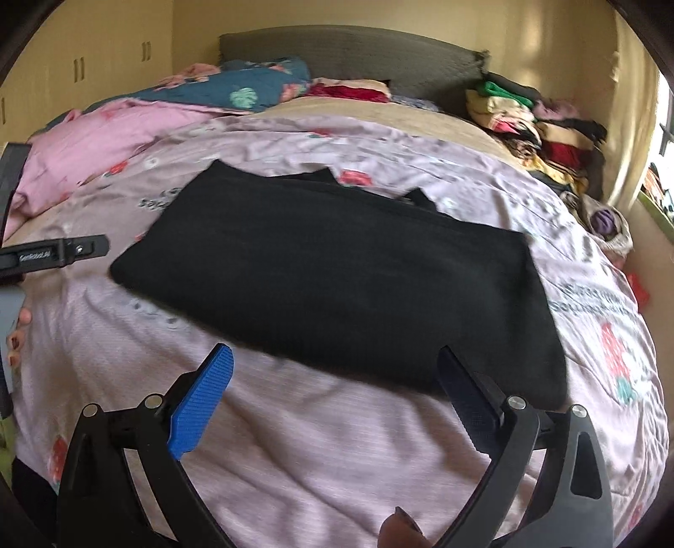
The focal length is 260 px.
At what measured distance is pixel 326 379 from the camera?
15.3 centimetres

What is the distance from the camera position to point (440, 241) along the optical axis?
252mm

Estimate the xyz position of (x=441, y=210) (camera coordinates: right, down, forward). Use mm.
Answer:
(149, -92, 333)

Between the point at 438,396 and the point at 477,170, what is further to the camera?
the point at 477,170

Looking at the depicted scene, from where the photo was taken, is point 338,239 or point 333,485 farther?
point 338,239

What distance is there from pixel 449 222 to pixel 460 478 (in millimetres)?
258

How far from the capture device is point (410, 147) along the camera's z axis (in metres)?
0.540

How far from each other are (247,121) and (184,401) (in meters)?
0.713

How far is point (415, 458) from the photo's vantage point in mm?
119

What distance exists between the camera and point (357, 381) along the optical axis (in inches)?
5.99

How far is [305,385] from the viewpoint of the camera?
0.149 metres

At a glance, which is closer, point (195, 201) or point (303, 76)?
point (195, 201)

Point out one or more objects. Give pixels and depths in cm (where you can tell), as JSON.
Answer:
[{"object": "grey headboard", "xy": [350, 51]}, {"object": "pale pink strawberry-print bedspread", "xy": [295, 443], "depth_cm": 12.0}, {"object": "black garment", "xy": [337, 278], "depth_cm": 20.1}]

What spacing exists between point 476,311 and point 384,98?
1643 millimetres

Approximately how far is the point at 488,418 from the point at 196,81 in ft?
3.859

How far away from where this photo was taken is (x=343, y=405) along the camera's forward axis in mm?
141

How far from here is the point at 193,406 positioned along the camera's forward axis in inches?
2.76

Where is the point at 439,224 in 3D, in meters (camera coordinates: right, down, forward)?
(0.119, -0.059, 0.274)
